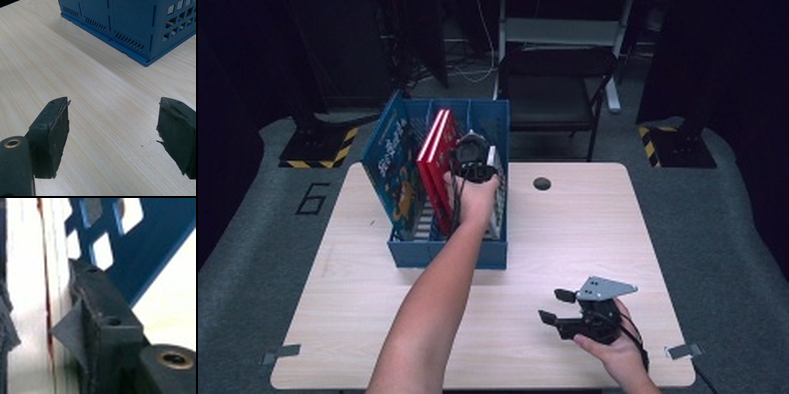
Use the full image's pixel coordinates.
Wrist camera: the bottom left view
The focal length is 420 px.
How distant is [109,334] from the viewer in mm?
81

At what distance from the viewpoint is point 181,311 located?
33.8 cm

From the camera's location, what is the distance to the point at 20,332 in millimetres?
90

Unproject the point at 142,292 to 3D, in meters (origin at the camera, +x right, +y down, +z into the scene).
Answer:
(0.012, -0.001, 0.128)

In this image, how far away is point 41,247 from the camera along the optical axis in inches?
4.08

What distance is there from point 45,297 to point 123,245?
4.3 cm

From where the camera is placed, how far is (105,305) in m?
0.089

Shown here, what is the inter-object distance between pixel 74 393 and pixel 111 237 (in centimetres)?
6.3

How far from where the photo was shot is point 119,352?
0.082 metres

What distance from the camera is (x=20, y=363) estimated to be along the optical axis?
8.7 cm

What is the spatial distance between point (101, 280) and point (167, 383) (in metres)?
0.035

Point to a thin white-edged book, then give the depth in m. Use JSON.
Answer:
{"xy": [30, 282], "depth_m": 0.096}

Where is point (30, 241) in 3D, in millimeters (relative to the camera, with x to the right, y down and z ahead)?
(-17, -13, 103)

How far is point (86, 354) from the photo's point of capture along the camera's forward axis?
87 mm
